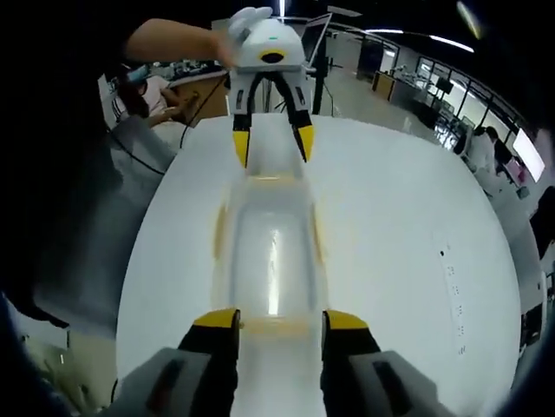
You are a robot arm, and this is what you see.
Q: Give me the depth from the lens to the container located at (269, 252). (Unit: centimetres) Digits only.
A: 25.8
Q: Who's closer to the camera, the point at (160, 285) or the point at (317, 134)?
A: point at (160, 285)
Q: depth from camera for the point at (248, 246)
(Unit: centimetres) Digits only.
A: 26.3
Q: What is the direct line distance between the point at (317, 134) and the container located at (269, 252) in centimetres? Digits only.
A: 36.3
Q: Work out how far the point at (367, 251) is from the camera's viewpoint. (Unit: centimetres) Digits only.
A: 26.1
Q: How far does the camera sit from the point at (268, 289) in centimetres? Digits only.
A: 22.8
